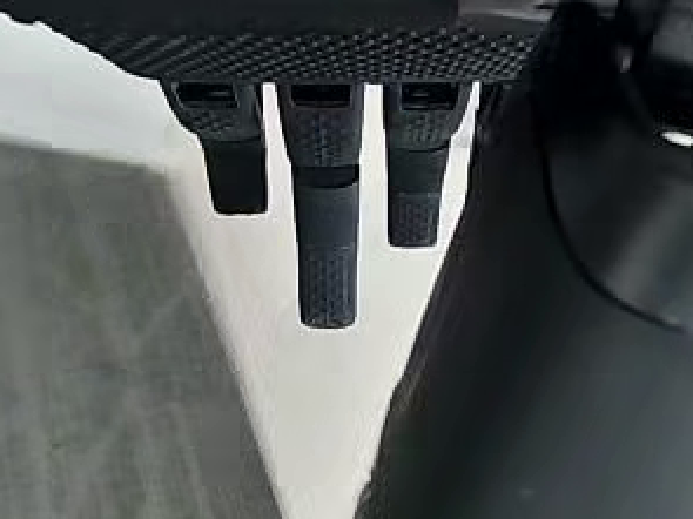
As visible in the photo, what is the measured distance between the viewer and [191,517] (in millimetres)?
800

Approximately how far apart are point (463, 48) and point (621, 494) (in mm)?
50

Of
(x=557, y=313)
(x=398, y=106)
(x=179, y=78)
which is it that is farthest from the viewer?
(x=398, y=106)

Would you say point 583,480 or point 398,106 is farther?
point 398,106

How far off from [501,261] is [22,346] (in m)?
0.83

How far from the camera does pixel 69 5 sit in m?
0.07

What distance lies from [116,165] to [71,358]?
0.34 meters

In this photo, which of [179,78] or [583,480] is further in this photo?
[179,78]

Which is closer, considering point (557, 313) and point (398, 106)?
point (557, 313)

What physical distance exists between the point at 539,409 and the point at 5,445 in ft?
2.53

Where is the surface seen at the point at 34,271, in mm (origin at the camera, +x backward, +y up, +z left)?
(-866, -12, 368)

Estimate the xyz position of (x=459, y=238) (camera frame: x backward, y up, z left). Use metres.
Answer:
(-0.073, 0.002, -0.012)

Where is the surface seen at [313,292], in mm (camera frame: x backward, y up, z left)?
(-173, -8, 8)

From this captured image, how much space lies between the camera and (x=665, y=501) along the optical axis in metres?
0.07

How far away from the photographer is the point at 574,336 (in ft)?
0.21

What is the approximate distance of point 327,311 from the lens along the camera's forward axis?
179 mm

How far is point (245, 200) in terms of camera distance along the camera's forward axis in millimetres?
149

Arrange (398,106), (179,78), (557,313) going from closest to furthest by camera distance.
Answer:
(557,313), (179,78), (398,106)

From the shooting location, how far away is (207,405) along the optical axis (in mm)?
897

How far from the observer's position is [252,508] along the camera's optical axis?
84.7 centimetres

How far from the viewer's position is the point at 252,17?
6.8 centimetres

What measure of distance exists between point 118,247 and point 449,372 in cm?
94.4
